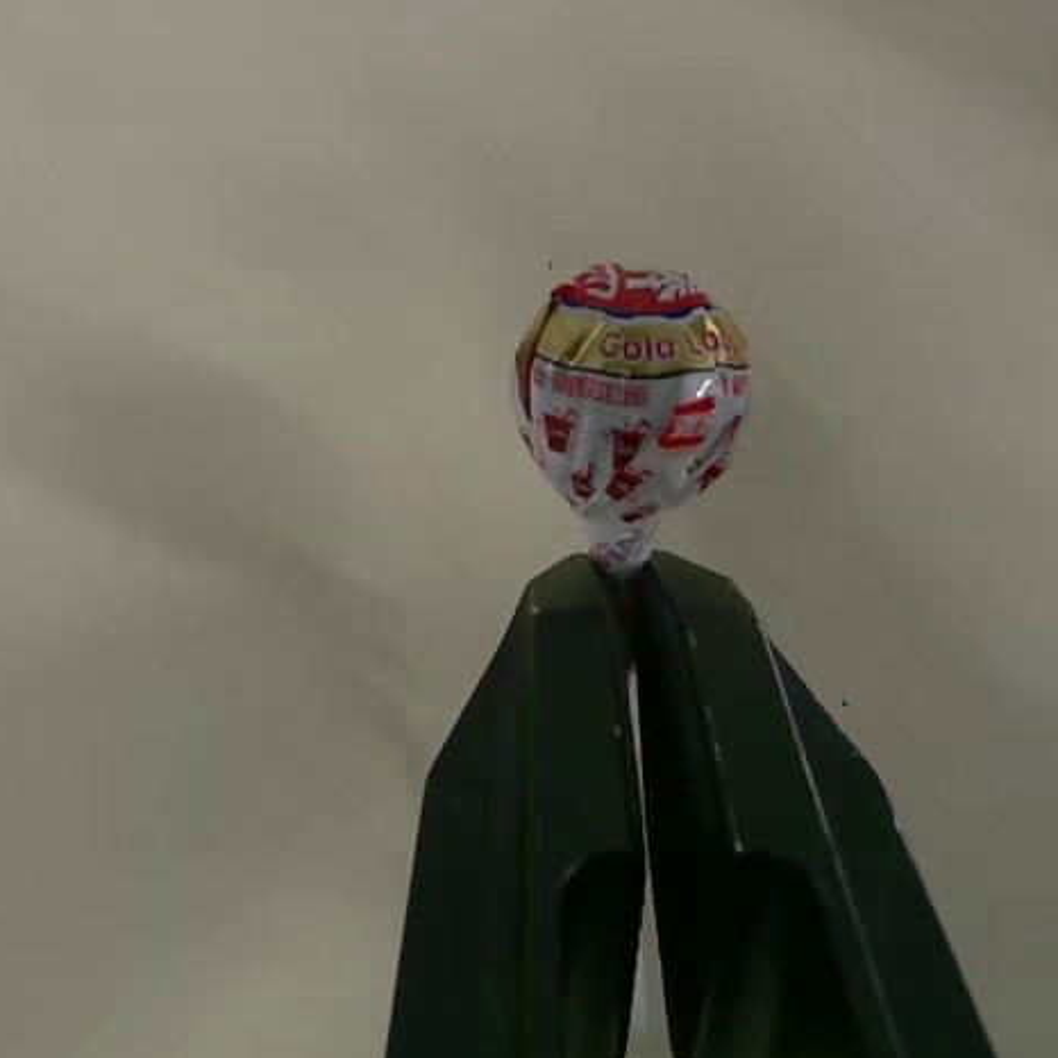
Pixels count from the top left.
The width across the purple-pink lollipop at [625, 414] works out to 2.4 cm.
